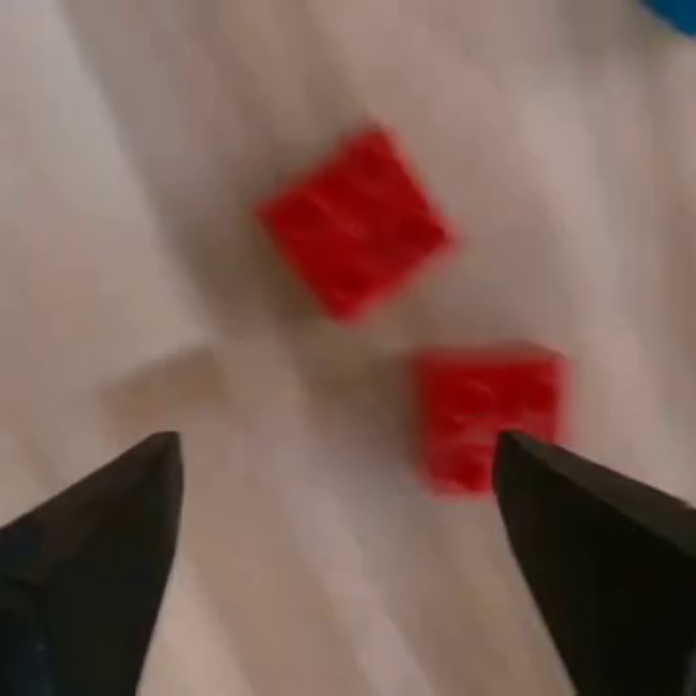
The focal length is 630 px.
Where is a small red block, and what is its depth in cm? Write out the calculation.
Position in the image: (354, 223)
Opposite edges: (296, 272), (417, 182)
Apparent span = √((417 − 296)² + (272 − 182)²) = 151 px
Real span ≈ 3.1 cm
Distance = focal length × real span / apparent span = 630 × 3.1 / 151 = 12.9 cm
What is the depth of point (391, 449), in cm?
16.1
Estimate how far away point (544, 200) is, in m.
0.15
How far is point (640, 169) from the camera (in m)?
0.15
